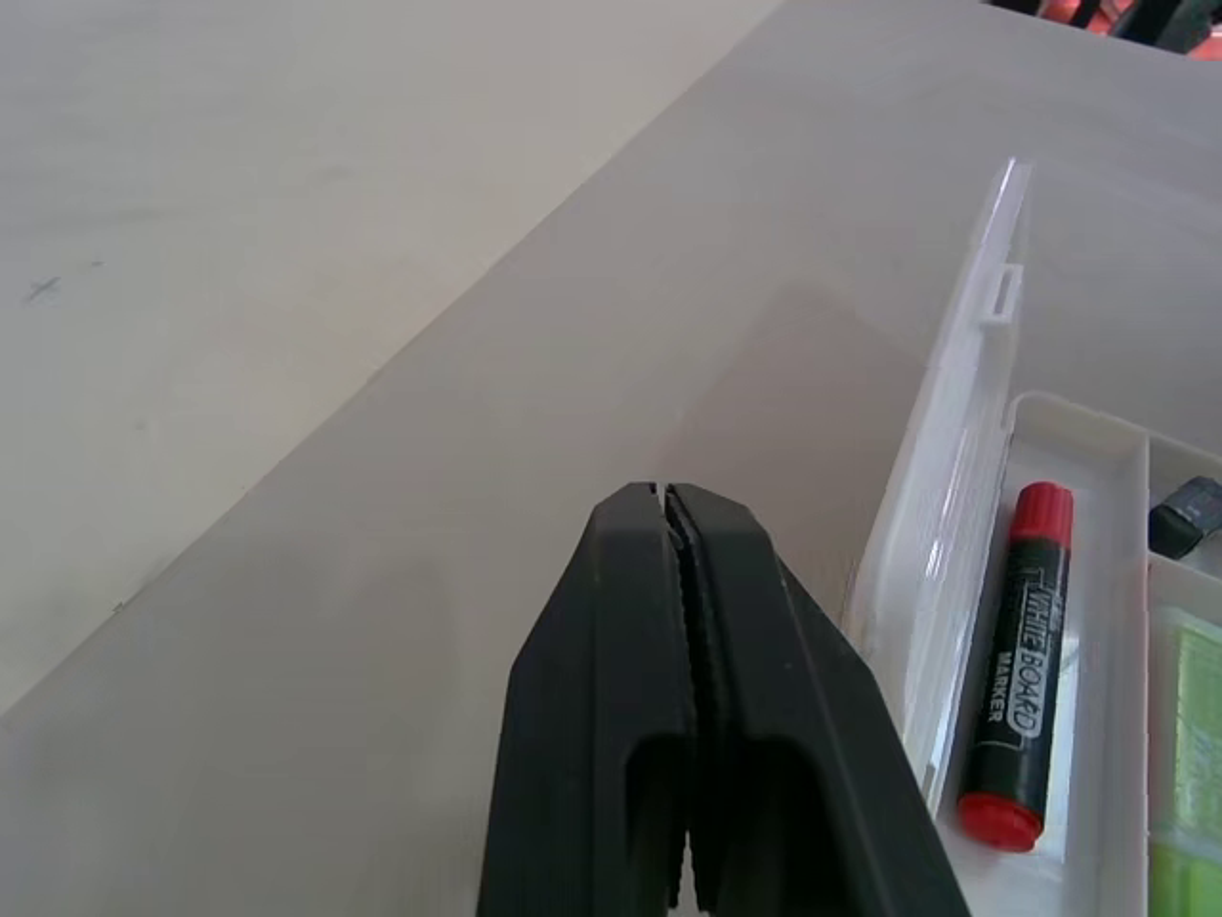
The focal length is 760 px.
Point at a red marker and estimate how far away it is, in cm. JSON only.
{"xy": [1003, 797], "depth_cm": 16.8}
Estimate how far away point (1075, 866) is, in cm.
17.4
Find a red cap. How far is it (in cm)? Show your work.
Position in the image: (1045, 505)
Edges: (1016, 510), (1071, 516)
Size in pixels = sqrt((1071 - 1016)^2 + (516 - 510)^2) = 55 px
Physical size ≈ 1.6 cm
Depth = focal length * physical size / size in pixels = 760 * 1.6 / 55 = 22.1 cm
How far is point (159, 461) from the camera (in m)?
0.238
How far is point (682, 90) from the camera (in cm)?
42.8
